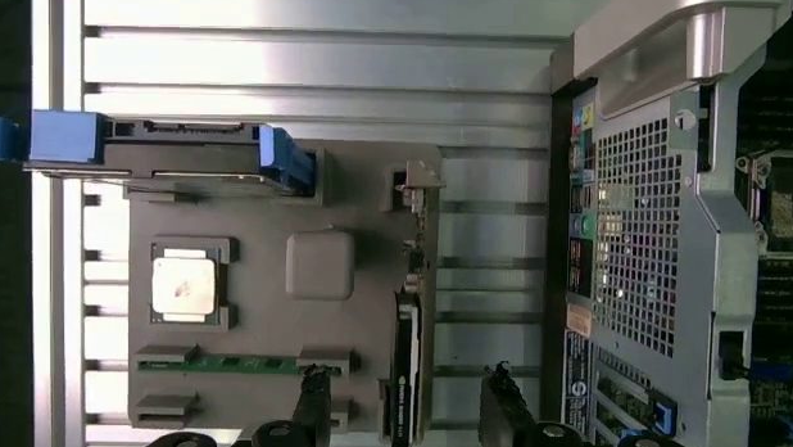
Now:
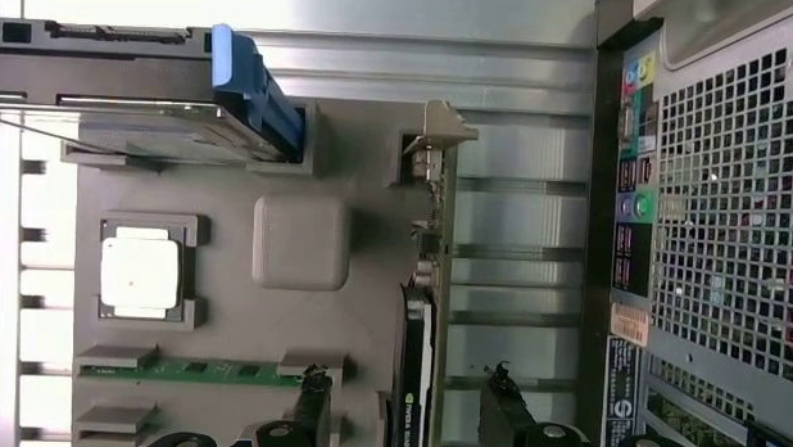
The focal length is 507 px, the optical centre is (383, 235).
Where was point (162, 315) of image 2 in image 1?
[202, 319]
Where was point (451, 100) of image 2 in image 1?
[433, 140]
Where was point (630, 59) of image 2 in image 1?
[577, 105]
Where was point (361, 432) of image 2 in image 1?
[365, 412]
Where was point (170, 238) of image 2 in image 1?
[207, 257]
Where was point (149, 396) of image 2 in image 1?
[193, 385]
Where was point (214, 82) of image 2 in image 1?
[262, 164]
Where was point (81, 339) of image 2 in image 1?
[136, 340]
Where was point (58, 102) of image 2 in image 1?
[153, 176]
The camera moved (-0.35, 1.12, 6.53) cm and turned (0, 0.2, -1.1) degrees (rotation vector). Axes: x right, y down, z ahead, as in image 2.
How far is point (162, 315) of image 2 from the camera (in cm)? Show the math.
Match in image 1: (202, 319)
Lens distortion: small
Corrected for the turn = (202, 319) rotated by (0, -0.2, 1.1) degrees = (198, 316)
Parallax in x = 198 - 162 = 36 px
Pixels from centre = 198 - 383 = -185 px
Depth = (focal length * move right - pixels from centre * move ahead) / parallax = (507 * (-0.35) - (-185) * 6.53) / 36 = (-177.45 - (-1208.05)) / 36 = 1030.6 / 36 = 28.6 cm
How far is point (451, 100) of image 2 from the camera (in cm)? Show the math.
Match in image 1: (433, 140)
Lens distortion: small
Corrected for the turn = (433, 140) rotated by (0, -0.2, 1.1) degrees = (433, 141)
Parallax in y = 141 - 100 = 41 px
Pixels from centre = 141 - 235 = -94 px
Depth = (focal length * move down - pixels from centre * move ahead) / parallax = (507 * 1.12 - (-94) * 6.53) / 41 = (567.84 - (-613.82)) / 41 = 1181.66 / 41 = 28.8 cm
